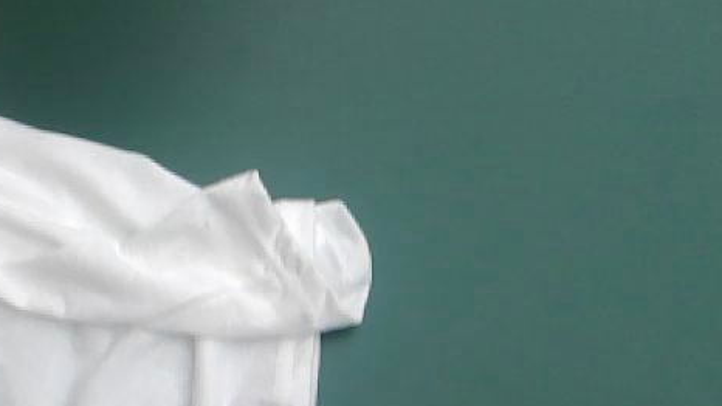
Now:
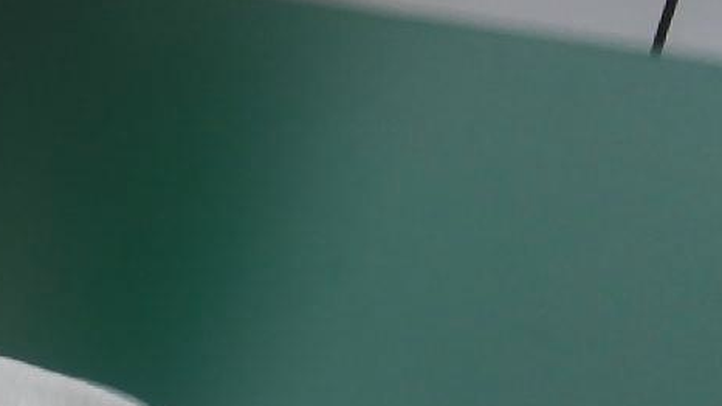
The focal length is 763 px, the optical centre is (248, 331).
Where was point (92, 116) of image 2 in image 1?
out of view
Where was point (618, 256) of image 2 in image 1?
[569, 19]
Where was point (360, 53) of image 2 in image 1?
out of view
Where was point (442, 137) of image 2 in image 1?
out of view
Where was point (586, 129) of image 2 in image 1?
out of view
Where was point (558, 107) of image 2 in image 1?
out of view
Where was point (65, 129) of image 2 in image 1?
out of view
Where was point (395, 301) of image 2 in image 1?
[299, 76]
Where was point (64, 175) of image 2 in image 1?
out of view
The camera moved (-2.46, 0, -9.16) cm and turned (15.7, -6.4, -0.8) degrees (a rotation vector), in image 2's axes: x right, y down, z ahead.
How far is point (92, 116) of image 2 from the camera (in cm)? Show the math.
In image 1: out of view, so can't triangulate
Depth by eye ≈ 63.5 cm
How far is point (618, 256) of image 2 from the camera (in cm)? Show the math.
In image 1: (569, 19)
Lens distortion: small
Without the rotation = (569, 19) rotated by (-15.7, 6.4, 0.8) degrees = (651, 239)
Disparity in x = 651 - 618 = 33 px
Pixels from centre = 651 - 248 = 403 px
Depth = (focal length × move right - pixels from centre × move ahead) / disparity = (763 × (-2.46) - 403 × (-9.16)) / 33 = (-1876.98 - (-3691.48)) / 33 = 1814.5 / 33 = 55.0 cm
